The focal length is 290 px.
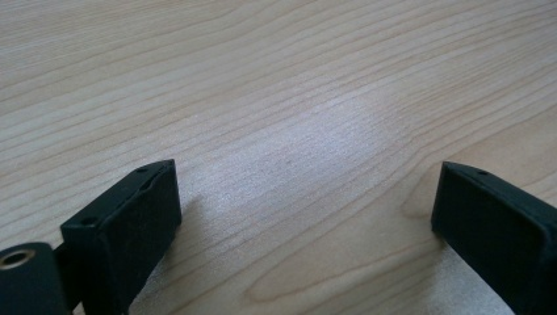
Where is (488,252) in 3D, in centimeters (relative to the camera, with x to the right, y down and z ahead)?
(5.1, 2.3, 7.0)

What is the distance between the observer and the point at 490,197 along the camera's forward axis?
6.8 centimetres

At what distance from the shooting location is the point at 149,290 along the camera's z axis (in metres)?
0.089

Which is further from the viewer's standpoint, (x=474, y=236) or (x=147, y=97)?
(x=147, y=97)

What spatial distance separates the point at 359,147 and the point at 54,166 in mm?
118

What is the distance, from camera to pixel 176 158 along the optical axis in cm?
11.0

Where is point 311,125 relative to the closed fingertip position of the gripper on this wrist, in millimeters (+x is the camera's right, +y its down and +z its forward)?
(4, -21, 4)

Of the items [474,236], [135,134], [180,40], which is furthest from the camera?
[180,40]

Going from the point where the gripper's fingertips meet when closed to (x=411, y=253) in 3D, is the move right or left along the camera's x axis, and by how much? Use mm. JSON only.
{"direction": "right", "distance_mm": 35}

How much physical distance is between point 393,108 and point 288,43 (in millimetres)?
59

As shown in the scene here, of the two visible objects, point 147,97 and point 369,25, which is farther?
point 369,25

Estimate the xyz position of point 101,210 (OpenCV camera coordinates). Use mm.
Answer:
(-38, 11, 60)

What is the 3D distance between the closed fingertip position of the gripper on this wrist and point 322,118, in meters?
0.026

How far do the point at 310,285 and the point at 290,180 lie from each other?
0.036 metres

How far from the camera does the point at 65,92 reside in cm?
12.5

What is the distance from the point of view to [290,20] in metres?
0.148

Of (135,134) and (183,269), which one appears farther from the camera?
(135,134)

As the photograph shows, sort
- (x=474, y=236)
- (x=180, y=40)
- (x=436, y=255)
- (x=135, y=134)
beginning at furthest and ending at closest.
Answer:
(x=180, y=40) → (x=135, y=134) → (x=436, y=255) → (x=474, y=236)

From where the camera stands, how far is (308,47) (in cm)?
13.8

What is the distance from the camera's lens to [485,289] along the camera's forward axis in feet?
0.289

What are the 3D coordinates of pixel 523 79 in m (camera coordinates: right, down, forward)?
(0.112, -0.036, 0.129)

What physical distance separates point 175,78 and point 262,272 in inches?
3.62

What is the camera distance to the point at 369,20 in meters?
0.148

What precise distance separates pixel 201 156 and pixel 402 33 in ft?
0.382

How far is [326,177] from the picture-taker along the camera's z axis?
107mm

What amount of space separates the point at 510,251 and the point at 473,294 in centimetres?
3.5

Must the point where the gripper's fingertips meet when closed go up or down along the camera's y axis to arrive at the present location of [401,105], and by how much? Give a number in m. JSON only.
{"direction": "up", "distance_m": 0.030}
